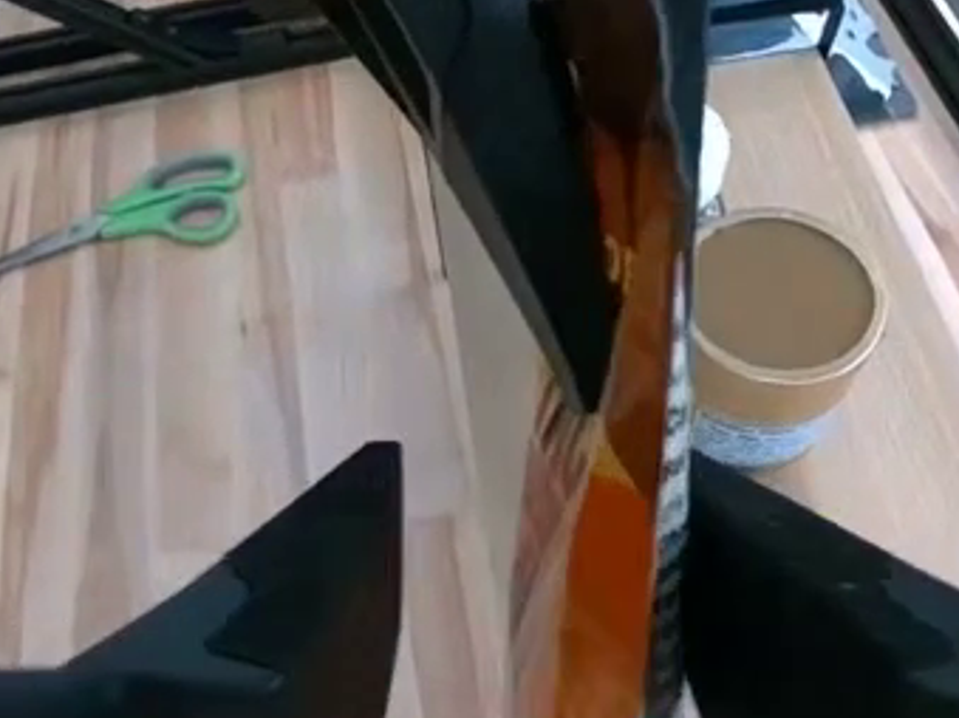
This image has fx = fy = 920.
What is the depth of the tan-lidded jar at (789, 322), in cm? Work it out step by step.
True size ~ 7.6 cm
Endpoints: (789, 210), (789, 462)
Size in the image = 462 - 210 = 252 px
Distance from the camera = focal length * true size / size in the image = 920 * 7.6 / 252 = 27.7 cm
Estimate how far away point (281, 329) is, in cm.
56.5
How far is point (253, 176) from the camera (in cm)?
63.1
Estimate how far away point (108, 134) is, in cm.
66.3
